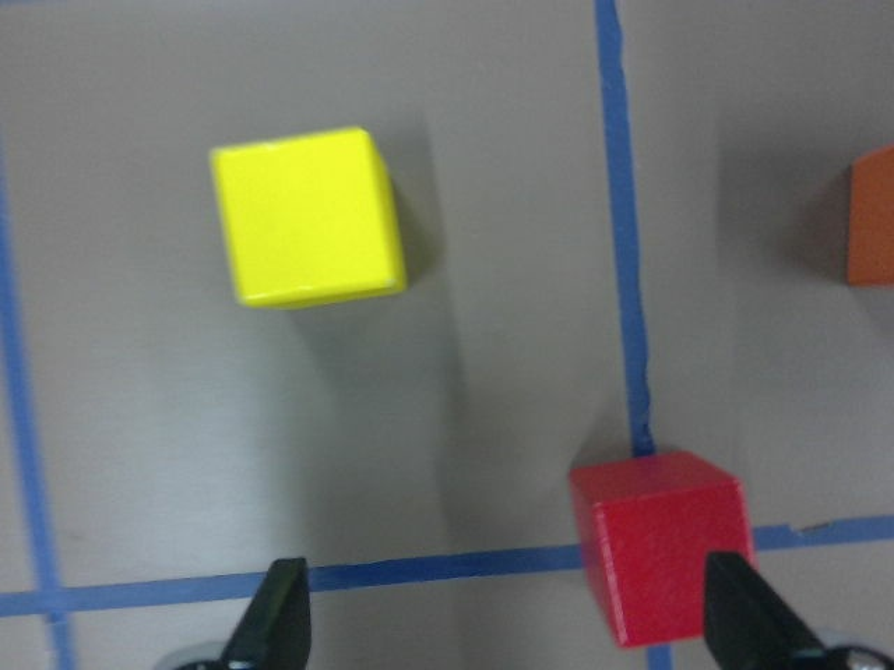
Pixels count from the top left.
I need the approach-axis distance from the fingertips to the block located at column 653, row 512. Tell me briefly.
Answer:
Estimated 4.8 cm.
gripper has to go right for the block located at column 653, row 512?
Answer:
Yes
